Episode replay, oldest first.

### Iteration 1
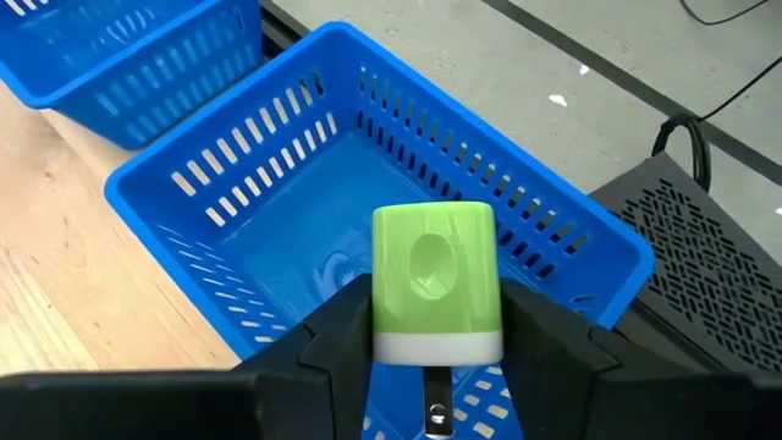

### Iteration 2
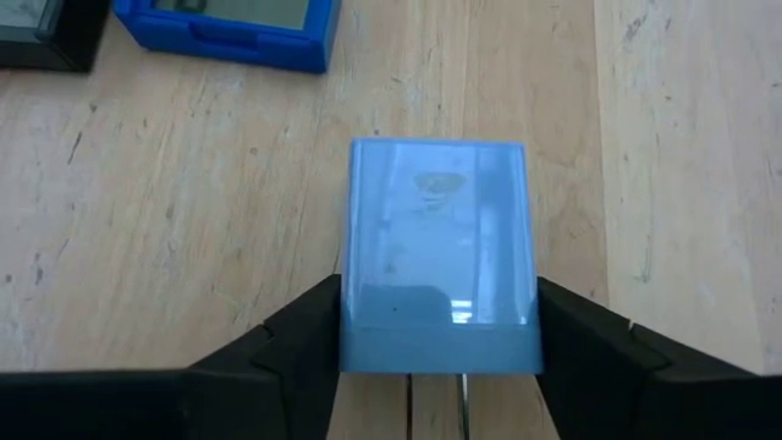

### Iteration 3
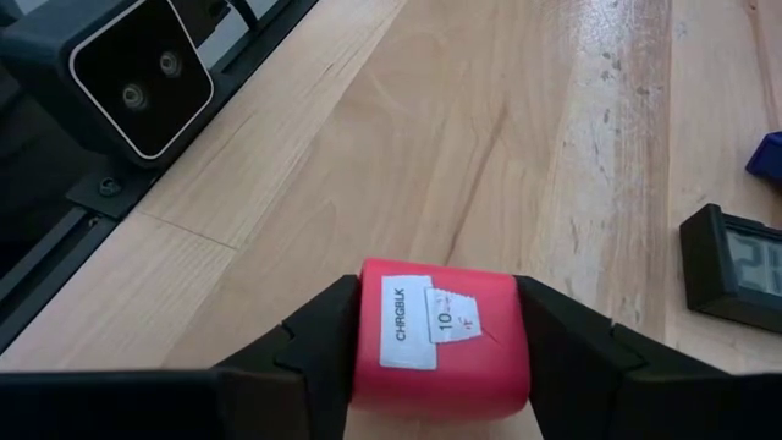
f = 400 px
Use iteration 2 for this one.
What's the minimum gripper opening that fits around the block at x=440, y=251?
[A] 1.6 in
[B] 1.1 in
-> A
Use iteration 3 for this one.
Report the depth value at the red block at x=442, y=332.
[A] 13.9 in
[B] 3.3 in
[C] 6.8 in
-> B
